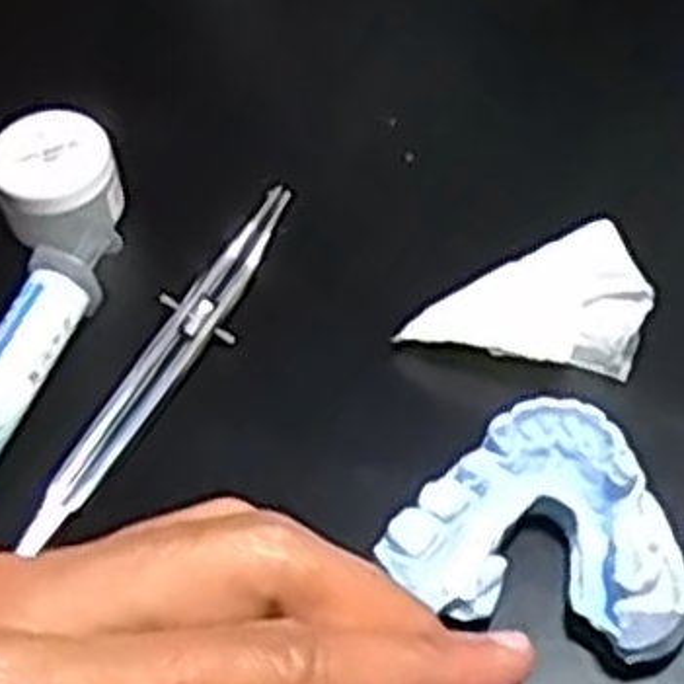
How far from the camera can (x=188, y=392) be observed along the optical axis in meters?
0.362

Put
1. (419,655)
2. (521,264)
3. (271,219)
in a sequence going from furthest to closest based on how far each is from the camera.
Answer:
(271,219) > (521,264) > (419,655)

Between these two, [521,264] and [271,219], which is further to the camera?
[271,219]

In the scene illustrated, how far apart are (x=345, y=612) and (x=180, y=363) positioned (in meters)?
0.138

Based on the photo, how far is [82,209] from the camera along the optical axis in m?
0.384

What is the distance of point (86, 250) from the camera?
14.76 inches

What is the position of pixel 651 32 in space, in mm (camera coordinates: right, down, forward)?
(123, -123, 532)

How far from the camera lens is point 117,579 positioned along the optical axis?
230mm

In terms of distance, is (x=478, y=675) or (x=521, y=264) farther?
(x=521, y=264)

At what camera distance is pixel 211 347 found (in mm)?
369

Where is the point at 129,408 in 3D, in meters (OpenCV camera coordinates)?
(-0.053, 0.016, 0.355)

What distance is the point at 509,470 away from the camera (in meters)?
0.321

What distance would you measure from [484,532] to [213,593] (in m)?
0.098

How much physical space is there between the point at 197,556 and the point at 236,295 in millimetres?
150

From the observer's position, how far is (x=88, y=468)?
1.139 ft

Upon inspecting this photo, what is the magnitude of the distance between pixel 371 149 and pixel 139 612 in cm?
21.1

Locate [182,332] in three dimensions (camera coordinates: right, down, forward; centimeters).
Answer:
(-4.2, -0.3, 36.7)

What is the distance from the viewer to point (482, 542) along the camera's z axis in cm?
31.4

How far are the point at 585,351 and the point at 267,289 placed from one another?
9.1cm

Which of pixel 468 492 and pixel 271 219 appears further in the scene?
pixel 271 219

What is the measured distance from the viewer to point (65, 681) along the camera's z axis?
0.209 meters

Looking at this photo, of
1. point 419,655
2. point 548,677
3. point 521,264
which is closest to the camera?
point 419,655
